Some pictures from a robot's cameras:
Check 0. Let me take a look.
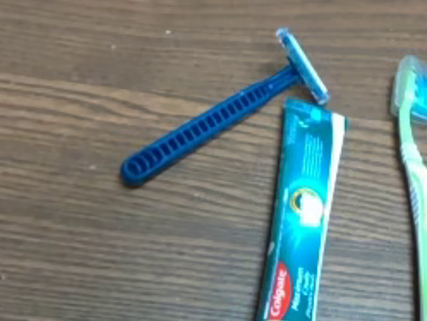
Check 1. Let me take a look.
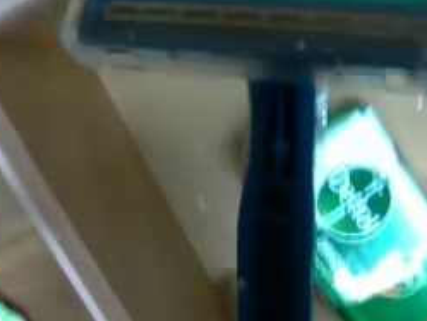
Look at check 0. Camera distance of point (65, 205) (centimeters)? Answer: Approx. 24.2 centimetres
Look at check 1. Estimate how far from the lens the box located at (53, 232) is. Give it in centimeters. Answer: Approx. 13.5 centimetres
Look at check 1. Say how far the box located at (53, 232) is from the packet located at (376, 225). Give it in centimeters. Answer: Approx. 12.1 centimetres
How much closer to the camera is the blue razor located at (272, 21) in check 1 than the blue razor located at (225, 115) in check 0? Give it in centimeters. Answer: 19.1 centimetres
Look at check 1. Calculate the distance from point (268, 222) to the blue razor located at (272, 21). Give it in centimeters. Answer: Approx. 2.9 centimetres
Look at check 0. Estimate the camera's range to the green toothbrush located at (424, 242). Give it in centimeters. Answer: Approx. 23.7 centimetres
